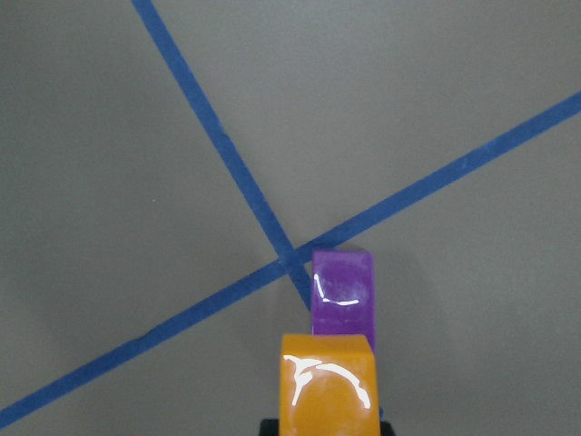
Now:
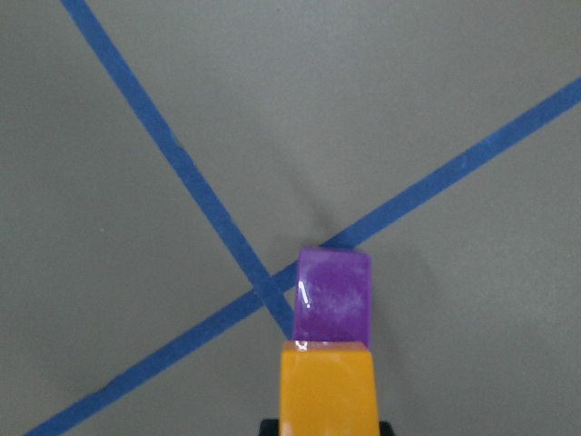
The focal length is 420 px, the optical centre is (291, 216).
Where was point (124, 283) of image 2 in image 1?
[169, 247]
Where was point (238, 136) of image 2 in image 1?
[275, 129]
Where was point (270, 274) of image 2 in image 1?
[294, 247]
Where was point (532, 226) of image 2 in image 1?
[519, 221]
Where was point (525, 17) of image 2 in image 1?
[524, 45]
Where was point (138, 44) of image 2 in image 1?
[196, 45]
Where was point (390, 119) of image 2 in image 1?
[405, 123]
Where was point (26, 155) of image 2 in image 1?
[94, 133]
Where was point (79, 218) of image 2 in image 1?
[135, 189]
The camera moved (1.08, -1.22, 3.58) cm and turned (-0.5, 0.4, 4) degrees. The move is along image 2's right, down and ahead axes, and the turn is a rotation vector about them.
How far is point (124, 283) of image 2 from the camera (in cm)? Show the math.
In image 1: (169, 247)
Lens distortion: small
Without the rotation = (169, 247) rotated by (0.5, -0.4, -4) degrees = (168, 252)
Disparity in x = 168 − 124 = 44 px
Pixels from centre = 168 − 291 = -123 px
Depth = (focal length × move right − pixels from centre × move ahead) / disparity = (420 × 1.08 − (-123) × 3.58) / 44 = (453.6 − (-440.34)) / 44 = 893.94 / 44 = 20.3 cm
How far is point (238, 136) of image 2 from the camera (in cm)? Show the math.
In image 1: (275, 129)
Lens distortion: small
Without the rotation = (275, 129) rotated by (0.5, -0.4, -4) degrees = (266, 127)
Disparity in x = 266 − 238 = 28 px
Pixels from centre = 266 − 291 = -25 px
Depth = (focal length × move right − pixels from centre × move ahead) / disparity = (420 × 1.08 − (-25) × 3.58) / 28 = (453.6 − (-89.5)) / 28 = 543.1 / 28 = 19.4 cm
